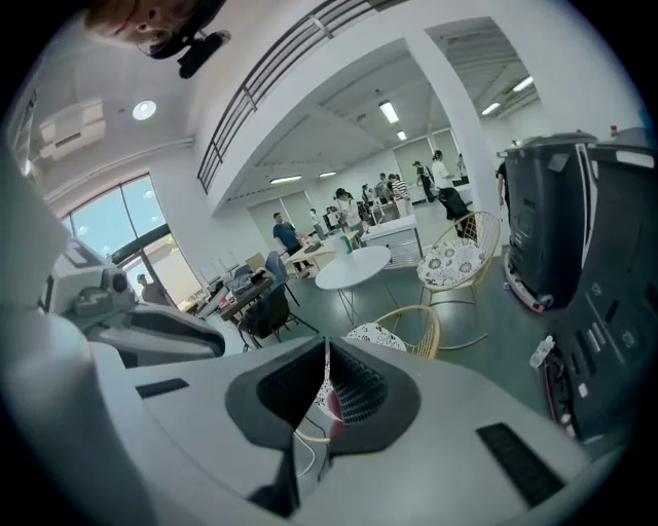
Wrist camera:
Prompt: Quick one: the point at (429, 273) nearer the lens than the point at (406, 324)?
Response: Yes

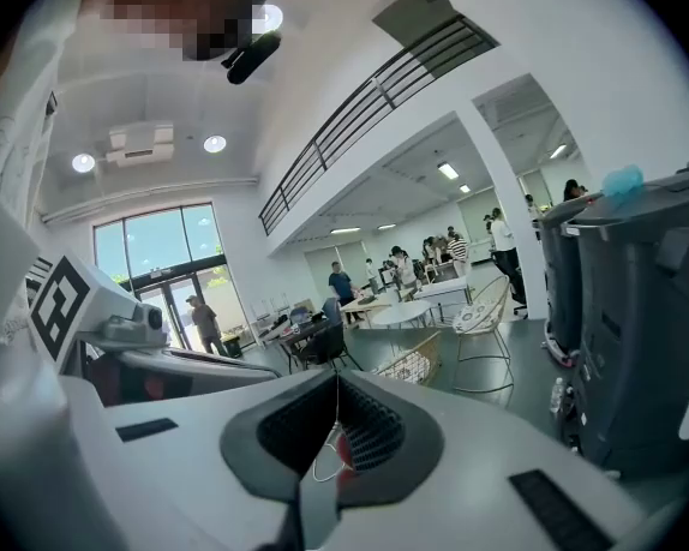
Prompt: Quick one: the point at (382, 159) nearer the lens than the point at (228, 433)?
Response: No

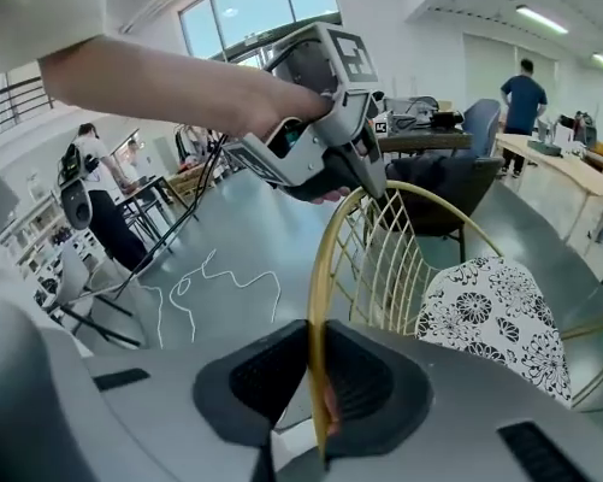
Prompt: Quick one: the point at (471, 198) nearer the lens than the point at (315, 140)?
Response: No

